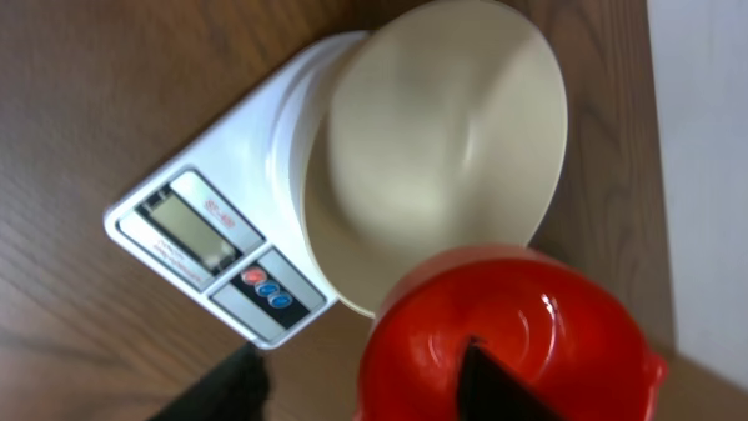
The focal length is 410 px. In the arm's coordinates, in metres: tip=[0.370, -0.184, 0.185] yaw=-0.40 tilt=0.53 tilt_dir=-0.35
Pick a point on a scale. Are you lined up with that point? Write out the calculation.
Scale: pixel (205, 220)
Spot straight below the gripper: (209, 174)
Gap right in the picture ≈ -0.005 m
Gap up in the picture ≈ -0.028 m
Picture right, in the arm's axes = (cos(yaw), sin(yaw)) = (cos(-0.40), sin(-0.40)) = (0.921, -0.389)
Picture up, in the arm's axes = (-sin(yaw), cos(yaw)) = (0.389, 0.921)
Move = gap right × picture right + gap up × picture up = -0.005 × (0.921, -0.389) + (-0.028) × (0.389, 0.921) = (-0.015, -0.024) m
Target = tip + move = (0.370, -0.184) + (-0.015, -0.024) = (0.355, -0.208) m
Length of the move = √((-0.015)² + (-0.024)²) = 0.028 m
Lined up (within 0.02 m)? 0.028 ≥ 0.02, so no
